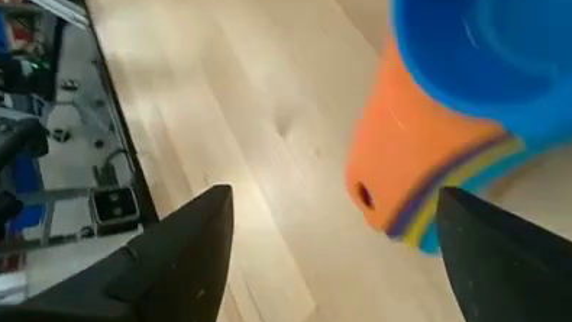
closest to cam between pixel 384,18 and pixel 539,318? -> pixel 539,318
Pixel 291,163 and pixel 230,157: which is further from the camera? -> pixel 230,157
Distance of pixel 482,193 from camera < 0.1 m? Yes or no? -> No.
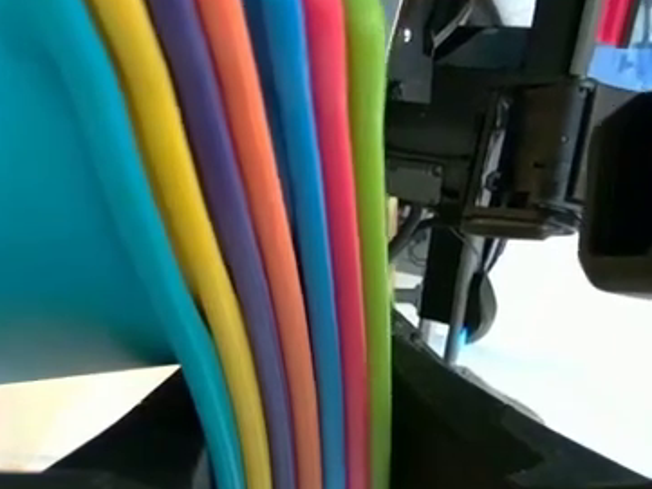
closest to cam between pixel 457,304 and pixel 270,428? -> pixel 270,428
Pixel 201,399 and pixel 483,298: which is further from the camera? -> pixel 483,298
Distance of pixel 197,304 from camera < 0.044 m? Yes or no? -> No.
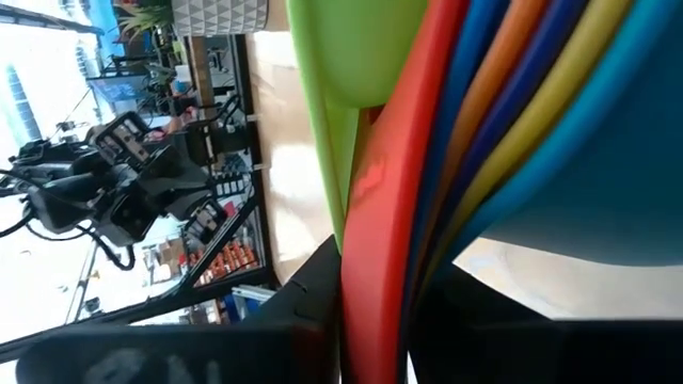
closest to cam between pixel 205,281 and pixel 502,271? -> pixel 502,271
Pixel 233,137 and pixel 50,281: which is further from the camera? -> pixel 50,281
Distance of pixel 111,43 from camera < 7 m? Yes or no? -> Yes.
